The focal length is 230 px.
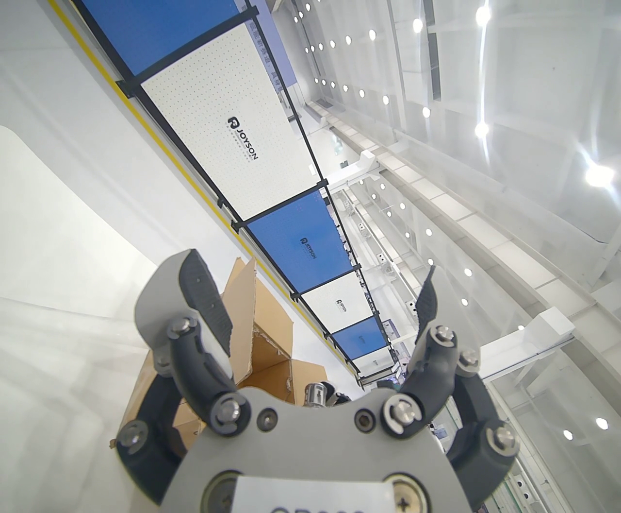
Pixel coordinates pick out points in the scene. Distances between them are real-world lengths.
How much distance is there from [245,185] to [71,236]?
2.148 metres

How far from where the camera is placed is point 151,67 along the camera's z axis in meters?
1.691

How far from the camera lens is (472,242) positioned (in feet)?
20.902

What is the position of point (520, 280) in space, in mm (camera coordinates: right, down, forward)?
(4810, 558, 5265)

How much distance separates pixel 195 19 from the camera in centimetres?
157.3

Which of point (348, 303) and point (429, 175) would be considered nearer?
point (348, 303)

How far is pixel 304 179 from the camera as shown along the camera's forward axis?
245.2 cm

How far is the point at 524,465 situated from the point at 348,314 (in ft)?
20.617

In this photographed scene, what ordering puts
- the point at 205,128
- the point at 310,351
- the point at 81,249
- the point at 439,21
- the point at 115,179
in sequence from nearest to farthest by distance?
the point at 81,249 < the point at 115,179 < the point at 205,128 < the point at 310,351 < the point at 439,21

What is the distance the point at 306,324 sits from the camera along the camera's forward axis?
12.295 feet

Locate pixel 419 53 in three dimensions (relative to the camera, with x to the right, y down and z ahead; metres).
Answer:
(2.534, -5.032, 5.430)

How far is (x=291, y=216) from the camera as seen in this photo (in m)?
2.727

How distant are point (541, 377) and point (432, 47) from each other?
8656mm

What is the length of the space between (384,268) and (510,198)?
3.722 m

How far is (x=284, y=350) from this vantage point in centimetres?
62.7

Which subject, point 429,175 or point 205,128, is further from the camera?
point 429,175

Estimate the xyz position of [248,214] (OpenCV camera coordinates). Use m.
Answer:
(-0.769, -0.472, 2.615)

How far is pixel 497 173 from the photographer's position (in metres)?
5.599

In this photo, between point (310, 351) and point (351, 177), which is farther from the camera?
point (351, 177)

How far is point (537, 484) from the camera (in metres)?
4.725

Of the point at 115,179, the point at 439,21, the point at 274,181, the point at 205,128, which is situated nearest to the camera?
the point at 115,179

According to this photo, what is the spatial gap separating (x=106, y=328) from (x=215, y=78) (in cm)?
217.0

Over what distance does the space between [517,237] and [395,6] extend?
21.439 feet
